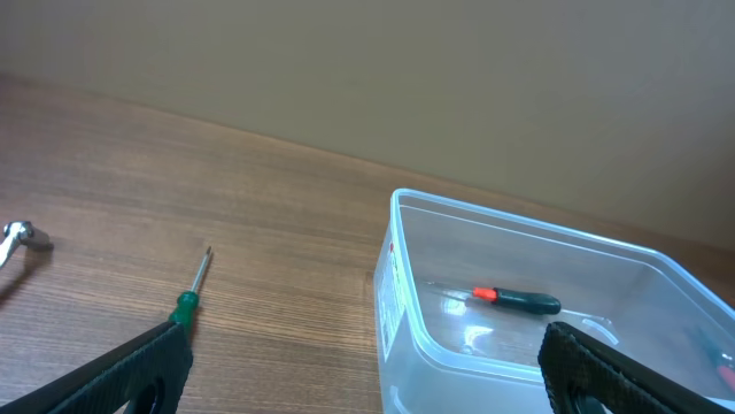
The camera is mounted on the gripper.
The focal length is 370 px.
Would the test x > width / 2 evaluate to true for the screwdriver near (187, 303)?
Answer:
no
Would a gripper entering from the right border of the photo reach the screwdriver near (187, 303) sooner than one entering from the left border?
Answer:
no
